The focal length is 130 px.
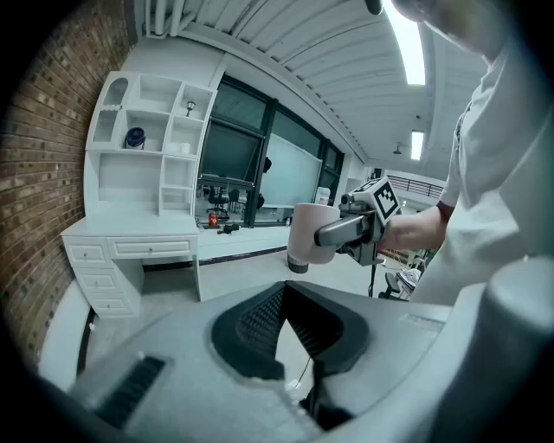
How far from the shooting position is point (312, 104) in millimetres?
1795

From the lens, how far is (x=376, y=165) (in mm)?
3644

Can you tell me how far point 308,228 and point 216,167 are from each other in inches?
74.42

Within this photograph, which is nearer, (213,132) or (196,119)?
(196,119)

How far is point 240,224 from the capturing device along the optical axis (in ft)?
7.071

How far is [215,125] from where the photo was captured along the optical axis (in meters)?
1.434

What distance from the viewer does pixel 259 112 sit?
174.3 cm

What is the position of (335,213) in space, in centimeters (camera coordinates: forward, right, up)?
(19.9, 8.9, 1.1)

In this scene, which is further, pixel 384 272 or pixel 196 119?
pixel 384 272

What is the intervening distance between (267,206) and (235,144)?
44.79 inches

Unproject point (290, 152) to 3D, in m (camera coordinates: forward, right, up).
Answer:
(2.360, 0.211, 1.304)

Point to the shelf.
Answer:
[154, 131]

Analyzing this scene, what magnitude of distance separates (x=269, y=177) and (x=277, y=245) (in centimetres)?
122.0

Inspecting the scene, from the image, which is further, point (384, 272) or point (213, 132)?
point (384, 272)

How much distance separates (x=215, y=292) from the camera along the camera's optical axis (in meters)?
1.173

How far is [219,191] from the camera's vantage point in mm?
1846

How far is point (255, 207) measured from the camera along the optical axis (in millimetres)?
2117

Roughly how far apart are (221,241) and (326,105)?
9.783 feet
